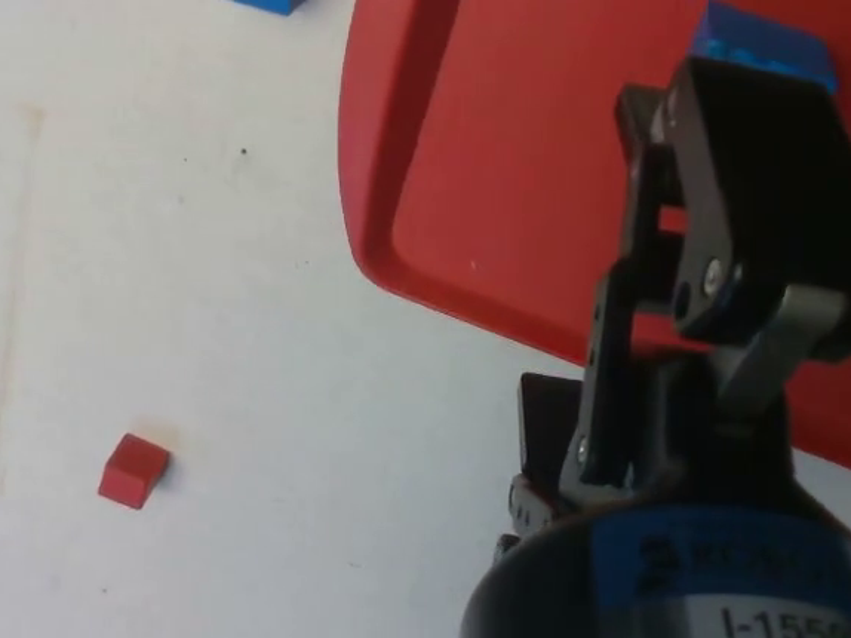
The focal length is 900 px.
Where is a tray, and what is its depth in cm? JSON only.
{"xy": [501, 149], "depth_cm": 41.1}
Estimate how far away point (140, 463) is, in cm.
55.6
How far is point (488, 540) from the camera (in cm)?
57.2
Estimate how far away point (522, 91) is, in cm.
39.4
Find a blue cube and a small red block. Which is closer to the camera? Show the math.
Blue cube: at (768, 51), depth ≈ 33.0 cm
Small red block: at (135, 469), depth ≈ 55.1 cm
Depths: 33.0 < 55.1
Closer to the camera: blue cube
